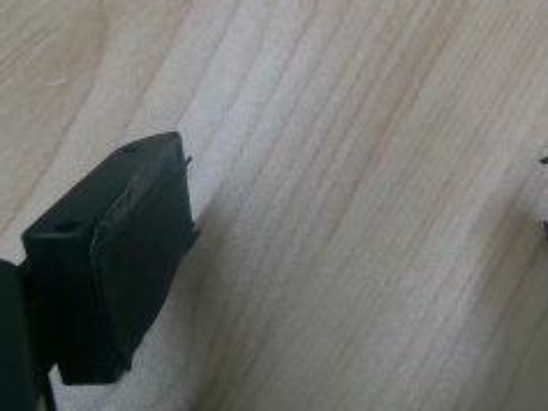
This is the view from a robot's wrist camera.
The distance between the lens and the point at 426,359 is 9.1 centimeters.
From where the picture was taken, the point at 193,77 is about 12.0 centimeters away.
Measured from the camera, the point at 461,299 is 9.4 centimeters away.
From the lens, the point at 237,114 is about 11.5 centimeters away.
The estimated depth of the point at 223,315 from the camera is 9.8 centimeters.
